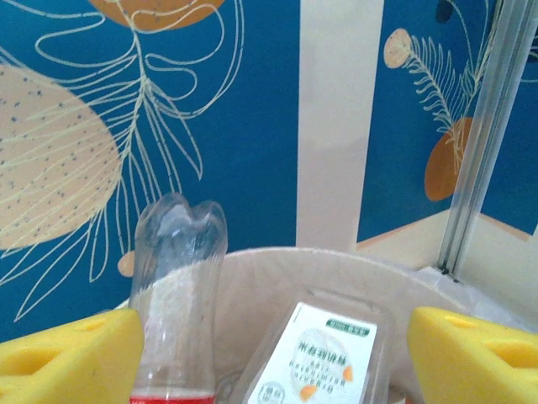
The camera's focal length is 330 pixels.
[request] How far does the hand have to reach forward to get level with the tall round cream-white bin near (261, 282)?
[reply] Roughly 157 mm.
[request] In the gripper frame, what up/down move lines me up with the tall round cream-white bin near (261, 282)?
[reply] Down 114 mm.
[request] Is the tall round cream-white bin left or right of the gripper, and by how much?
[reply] Left 10 mm.
